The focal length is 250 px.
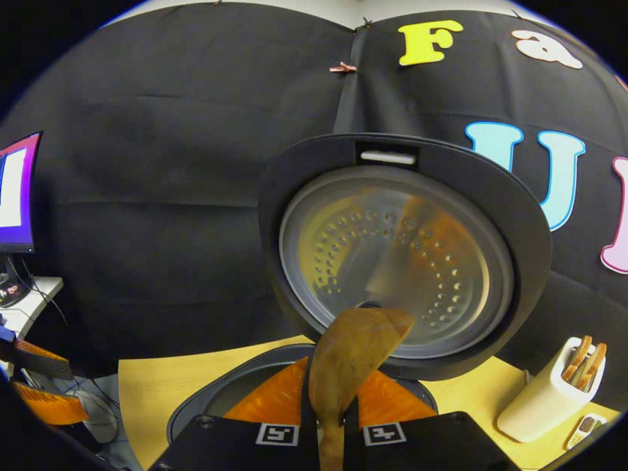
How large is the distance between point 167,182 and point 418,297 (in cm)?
92.8

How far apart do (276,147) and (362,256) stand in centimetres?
92.9

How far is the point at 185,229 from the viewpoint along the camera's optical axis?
2.900 ft

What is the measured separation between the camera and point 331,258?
0.206 m

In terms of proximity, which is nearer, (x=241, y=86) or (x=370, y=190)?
(x=370, y=190)

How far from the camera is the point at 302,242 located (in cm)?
21.5

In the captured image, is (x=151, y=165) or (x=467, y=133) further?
(x=151, y=165)

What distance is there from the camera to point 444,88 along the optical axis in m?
0.554

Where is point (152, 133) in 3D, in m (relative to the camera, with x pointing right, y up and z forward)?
(-0.592, 0.431, 0.670)

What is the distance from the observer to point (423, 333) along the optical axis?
0.174 m

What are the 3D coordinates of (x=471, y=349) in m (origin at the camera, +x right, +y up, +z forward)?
(0.124, -0.100, 0.143)

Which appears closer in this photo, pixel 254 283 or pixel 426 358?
pixel 426 358

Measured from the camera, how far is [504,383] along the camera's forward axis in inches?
12.40

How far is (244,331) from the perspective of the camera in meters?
1.161

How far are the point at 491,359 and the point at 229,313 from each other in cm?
110.1

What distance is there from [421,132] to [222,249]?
0.914 metres

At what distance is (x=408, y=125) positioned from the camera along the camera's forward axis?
67.9 centimetres
